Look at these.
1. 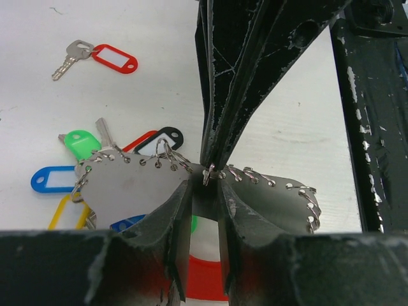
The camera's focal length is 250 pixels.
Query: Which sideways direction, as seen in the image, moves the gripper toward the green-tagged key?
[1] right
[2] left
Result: [2] left
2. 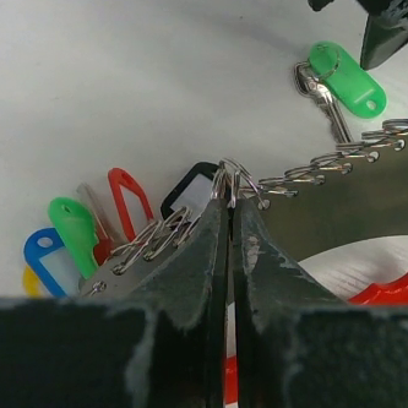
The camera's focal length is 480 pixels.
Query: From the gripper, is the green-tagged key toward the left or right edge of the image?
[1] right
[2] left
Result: [1] right
